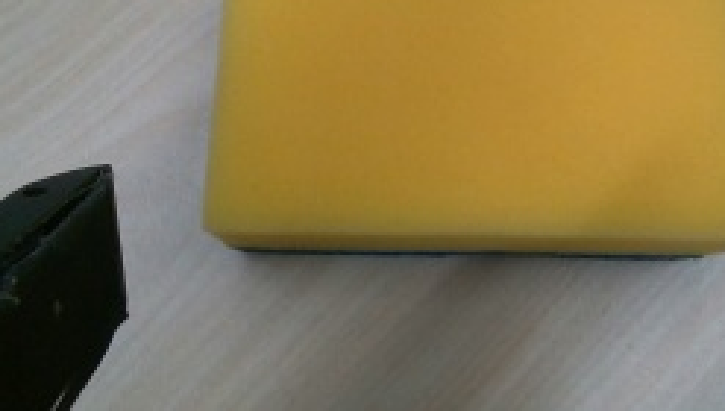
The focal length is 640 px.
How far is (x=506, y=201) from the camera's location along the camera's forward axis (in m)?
0.12

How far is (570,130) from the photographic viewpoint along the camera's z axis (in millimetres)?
126

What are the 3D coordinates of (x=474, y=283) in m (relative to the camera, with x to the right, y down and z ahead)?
(0.027, 0.018, 0.153)

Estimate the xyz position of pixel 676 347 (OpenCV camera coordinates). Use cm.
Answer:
(7.3, 3.3, 14.8)

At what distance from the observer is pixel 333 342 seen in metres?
0.15

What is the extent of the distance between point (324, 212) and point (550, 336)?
0.209 ft

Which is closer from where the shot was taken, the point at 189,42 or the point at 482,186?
the point at 482,186

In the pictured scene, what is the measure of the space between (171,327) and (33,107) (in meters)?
0.07

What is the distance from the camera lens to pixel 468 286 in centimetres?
15.3

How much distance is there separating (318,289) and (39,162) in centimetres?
7.8

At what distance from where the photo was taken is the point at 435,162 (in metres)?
0.13

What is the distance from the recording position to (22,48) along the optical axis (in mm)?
169

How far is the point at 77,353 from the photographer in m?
0.08

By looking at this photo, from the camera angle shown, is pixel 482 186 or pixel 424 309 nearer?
pixel 482 186

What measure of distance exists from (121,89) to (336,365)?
89 millimetres

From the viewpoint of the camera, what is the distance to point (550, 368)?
14.8 cm

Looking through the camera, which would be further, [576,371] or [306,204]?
[576,371]

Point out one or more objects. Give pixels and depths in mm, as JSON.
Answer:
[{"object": "sponge", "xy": [479, 80], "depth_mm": 129}]
